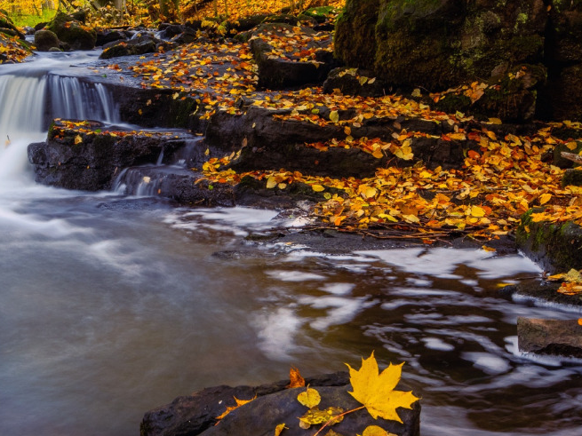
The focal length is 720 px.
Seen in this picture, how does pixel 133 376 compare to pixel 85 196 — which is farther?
pixel 85 196

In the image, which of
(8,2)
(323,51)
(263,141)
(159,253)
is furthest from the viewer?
(8,2)

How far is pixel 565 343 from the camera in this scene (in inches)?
172

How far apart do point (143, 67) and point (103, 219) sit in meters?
5.91

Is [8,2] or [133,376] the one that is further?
[8,2]

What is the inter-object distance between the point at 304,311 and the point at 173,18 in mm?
16048

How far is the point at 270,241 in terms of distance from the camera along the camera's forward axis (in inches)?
269

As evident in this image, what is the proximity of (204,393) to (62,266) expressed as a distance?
3974mm

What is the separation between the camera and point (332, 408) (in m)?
2.40

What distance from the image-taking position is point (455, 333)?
4.85 meters

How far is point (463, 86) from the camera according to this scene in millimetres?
9017

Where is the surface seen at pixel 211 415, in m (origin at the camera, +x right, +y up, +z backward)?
(-0.31, -0.71, -2.72)

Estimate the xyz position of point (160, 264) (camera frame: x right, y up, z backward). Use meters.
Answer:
(-1.20, -0.40, -6.41)

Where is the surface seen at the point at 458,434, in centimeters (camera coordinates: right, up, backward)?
(67, -93, -359)

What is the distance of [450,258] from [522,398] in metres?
2.32

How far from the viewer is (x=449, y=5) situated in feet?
29.3

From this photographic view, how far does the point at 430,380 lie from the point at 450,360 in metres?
0.32

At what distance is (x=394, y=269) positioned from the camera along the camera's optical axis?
6.07m

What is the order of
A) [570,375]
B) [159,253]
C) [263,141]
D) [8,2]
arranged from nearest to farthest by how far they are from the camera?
[570,375]
[159,253]
[263,141]
[8,2]

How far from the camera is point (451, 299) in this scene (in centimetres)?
541

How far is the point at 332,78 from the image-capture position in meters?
9.78

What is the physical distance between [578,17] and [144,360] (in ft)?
21.4

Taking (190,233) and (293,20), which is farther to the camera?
(293,20)
